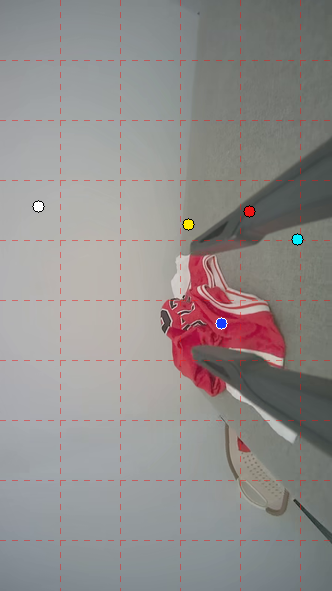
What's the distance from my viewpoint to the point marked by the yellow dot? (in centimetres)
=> 45.4 centimeters
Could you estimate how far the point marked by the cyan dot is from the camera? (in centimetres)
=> 24.2 centimeters
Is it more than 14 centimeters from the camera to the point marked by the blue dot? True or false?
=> true
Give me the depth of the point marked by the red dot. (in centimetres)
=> 7.0 centimeters
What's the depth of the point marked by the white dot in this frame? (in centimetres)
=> 53.6 centimeters
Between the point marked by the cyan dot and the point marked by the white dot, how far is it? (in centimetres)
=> 55.3 centimeters
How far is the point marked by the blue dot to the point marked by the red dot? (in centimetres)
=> 25.3 centimeters
